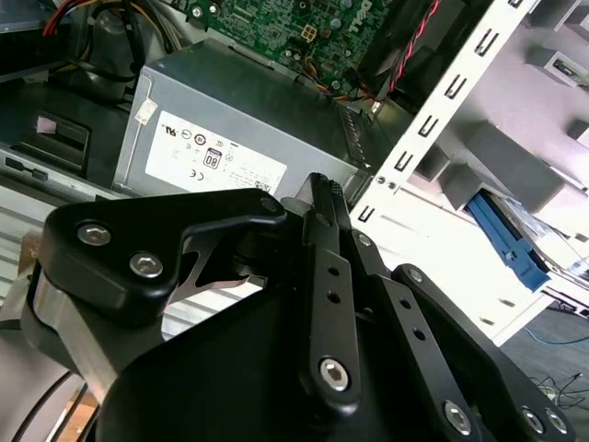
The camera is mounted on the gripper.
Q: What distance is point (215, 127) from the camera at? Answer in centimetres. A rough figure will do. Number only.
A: 21
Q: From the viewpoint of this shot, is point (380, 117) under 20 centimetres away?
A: no
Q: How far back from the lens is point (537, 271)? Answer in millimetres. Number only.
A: 253
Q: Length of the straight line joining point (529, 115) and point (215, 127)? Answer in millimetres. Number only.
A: 306
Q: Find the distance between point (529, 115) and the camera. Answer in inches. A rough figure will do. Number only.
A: 14
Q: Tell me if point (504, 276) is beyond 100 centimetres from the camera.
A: no
